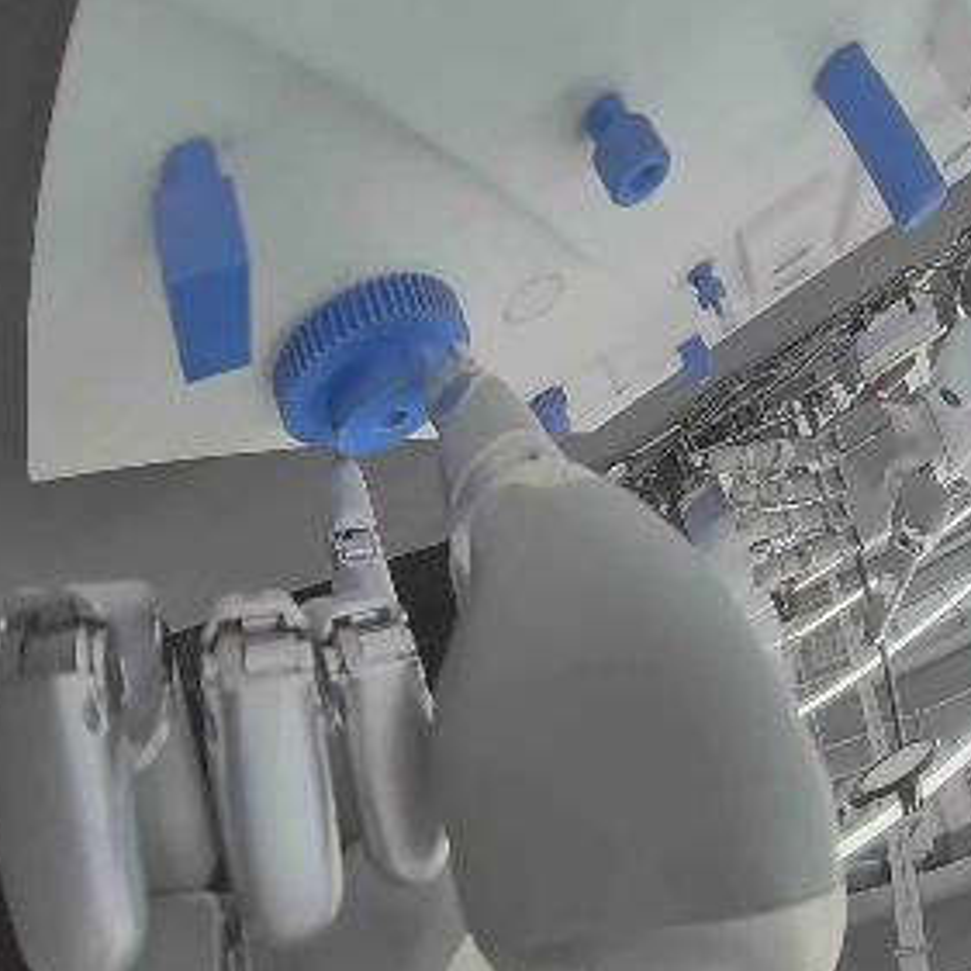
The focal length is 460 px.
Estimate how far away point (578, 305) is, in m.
0.179
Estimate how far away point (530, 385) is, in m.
0.232
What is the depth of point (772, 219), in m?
0.165
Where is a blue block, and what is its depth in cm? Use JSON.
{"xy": [195, 253], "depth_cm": 5.2}
